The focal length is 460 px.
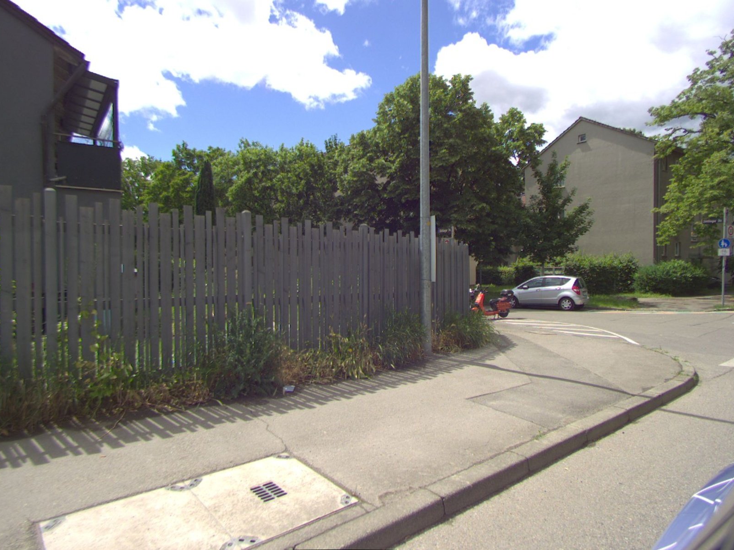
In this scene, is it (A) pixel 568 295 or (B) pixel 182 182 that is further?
(B) pixel 182 182

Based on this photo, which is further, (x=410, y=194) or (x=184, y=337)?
(x=410, y=194)

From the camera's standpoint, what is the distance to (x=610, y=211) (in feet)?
107

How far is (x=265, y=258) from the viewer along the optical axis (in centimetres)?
527

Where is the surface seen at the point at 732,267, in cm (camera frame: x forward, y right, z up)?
(3470, 2655, 54)

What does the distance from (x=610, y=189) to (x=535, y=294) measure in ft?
50.2

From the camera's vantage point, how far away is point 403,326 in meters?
6.72

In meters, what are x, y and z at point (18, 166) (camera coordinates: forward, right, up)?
(9.10, -7.29, 2.19)

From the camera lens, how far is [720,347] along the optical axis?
9960mm

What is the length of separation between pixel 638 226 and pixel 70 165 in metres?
32.7

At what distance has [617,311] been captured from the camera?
63.1 feet

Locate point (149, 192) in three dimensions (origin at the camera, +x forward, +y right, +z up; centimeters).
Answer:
(4259, -2089, 767)

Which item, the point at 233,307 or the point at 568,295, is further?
the point at 568,295

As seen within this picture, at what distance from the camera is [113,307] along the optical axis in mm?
4197

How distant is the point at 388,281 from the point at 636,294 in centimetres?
2484

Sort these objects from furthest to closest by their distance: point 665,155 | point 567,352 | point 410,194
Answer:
point 665,155, point 410,194, point 567,352

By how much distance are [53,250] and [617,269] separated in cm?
3087

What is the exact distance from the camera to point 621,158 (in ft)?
105

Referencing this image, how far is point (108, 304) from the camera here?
4.15m

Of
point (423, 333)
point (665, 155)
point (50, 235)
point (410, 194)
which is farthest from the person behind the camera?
point (665, 155)

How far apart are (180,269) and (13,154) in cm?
744

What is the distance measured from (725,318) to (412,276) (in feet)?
46.3

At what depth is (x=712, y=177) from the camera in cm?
2225
